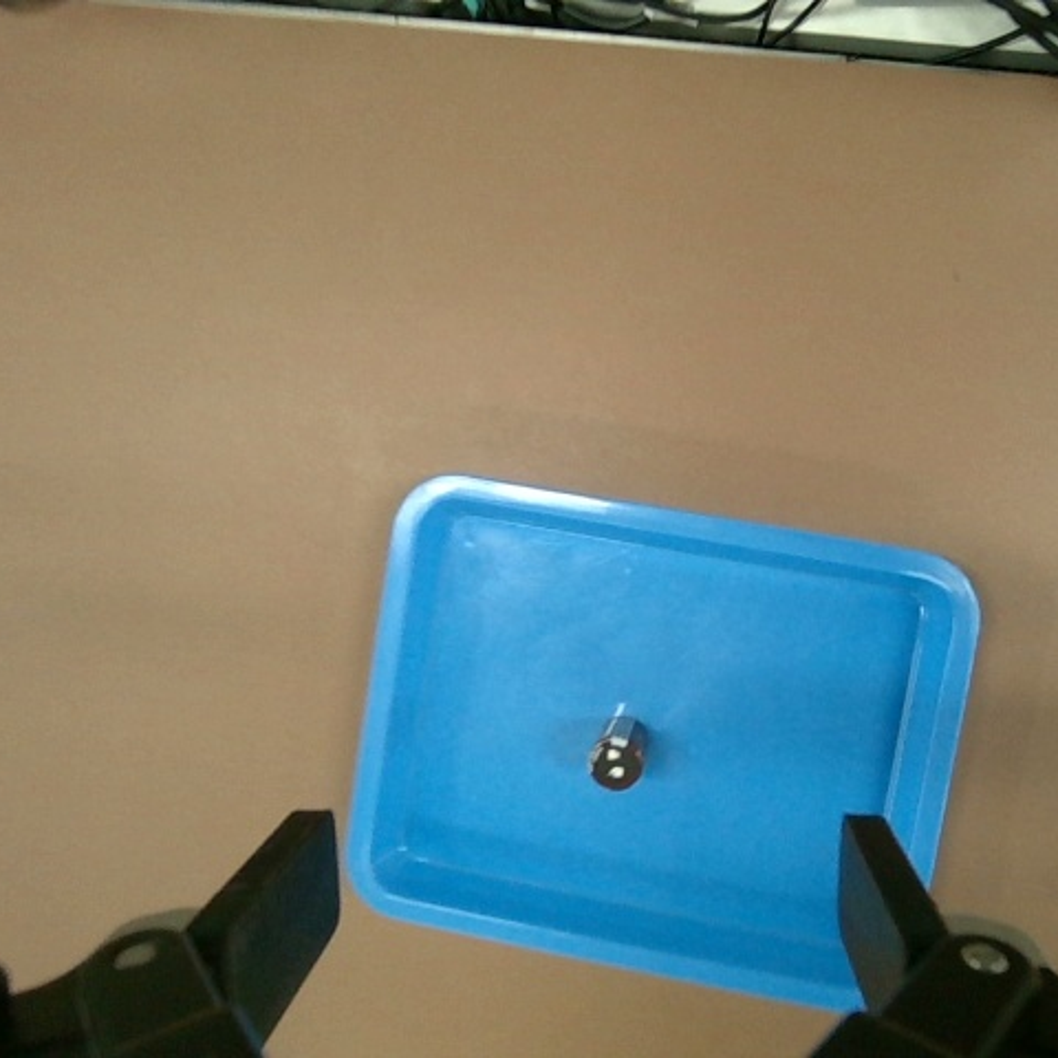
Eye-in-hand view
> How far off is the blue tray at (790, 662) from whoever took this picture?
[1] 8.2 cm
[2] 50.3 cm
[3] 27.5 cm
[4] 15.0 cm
[2]
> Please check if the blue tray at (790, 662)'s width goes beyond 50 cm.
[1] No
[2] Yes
[1]
